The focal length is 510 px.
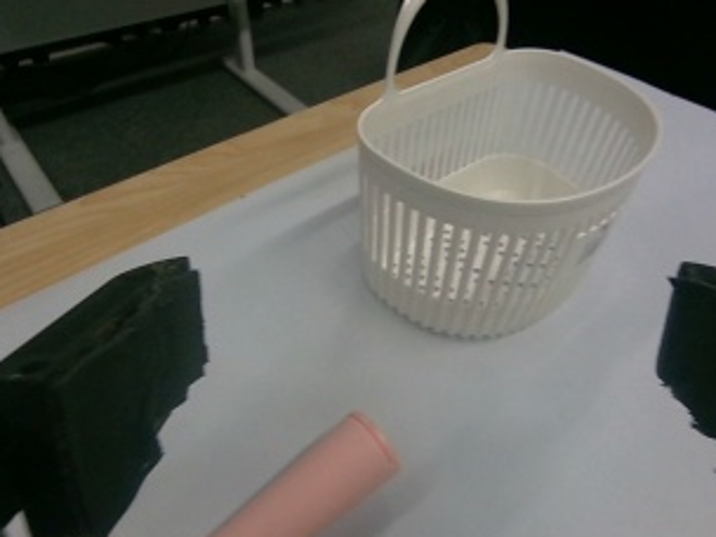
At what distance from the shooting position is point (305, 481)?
18.9cm

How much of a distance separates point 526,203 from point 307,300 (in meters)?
0.142

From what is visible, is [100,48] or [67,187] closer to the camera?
[67,187]

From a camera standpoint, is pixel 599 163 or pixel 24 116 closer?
pixel 599 163

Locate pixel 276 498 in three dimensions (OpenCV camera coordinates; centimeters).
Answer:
(-2.9, 8.3, 18.7)

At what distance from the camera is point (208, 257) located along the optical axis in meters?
0.315

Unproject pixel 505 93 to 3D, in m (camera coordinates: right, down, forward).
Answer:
(0.090, -0.107, 0.308)

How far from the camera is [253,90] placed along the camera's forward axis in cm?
174.7

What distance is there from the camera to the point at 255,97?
1.738 m

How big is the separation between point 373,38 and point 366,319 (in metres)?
2.073

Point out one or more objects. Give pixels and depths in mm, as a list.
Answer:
- empty basket (507, 182): 340 mm

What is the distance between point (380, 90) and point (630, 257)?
0.998 ft

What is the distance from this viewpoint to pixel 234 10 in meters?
1.655

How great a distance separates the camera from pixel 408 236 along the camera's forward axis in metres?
0.236

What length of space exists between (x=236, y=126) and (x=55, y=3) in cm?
56.6

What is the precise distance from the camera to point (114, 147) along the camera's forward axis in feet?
4.976

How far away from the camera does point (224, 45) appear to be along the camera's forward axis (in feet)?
6.571

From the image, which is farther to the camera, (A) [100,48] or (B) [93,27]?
(A) [100,48]
